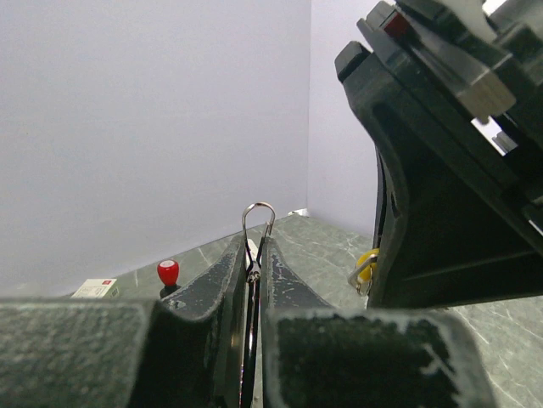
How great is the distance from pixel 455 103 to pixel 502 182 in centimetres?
2.8

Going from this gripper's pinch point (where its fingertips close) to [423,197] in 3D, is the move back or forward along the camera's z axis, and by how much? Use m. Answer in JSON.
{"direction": "back", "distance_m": 0.045}

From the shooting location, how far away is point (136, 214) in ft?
2.265

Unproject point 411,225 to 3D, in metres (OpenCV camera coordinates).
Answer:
(0.049, 0.007, 0.114)

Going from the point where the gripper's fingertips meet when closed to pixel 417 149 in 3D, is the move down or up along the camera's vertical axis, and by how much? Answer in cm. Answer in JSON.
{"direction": "up", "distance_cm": 3.5}

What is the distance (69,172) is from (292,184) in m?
0.571

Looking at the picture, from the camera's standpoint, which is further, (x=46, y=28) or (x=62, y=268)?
(x=62, y=268)

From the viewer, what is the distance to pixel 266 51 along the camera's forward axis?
793mm

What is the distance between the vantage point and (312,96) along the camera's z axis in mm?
912

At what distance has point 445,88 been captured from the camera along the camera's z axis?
0.249 ft

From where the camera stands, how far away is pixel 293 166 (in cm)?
95.8

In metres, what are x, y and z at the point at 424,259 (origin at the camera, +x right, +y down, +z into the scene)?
(0.059, 0.020, 0.126)

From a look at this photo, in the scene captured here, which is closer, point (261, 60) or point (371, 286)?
point (371, 286)

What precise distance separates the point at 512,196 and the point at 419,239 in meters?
0.034

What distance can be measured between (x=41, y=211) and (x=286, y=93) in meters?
0.609

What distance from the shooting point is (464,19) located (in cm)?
6.9

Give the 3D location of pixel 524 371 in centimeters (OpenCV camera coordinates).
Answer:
(32.6, 21.1, 42.2)

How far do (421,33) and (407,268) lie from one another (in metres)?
0.084

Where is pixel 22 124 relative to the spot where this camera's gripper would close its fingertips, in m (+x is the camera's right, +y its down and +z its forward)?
(-0.396, -0.149, 0.374)

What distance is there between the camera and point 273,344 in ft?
0.105

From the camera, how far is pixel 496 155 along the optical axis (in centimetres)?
8.4

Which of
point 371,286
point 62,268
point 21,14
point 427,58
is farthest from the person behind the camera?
point 62,268

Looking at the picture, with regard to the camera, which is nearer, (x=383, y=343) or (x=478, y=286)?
(x=383, y=343)

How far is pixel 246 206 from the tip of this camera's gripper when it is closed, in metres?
0.736

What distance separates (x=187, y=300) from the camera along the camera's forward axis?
7.9 cm

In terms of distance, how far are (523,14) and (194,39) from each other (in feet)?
2.268

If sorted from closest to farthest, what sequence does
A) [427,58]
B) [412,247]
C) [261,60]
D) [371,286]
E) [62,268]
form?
[427,58] < [412,247] < [371,286] < [62,268] < [261,60]
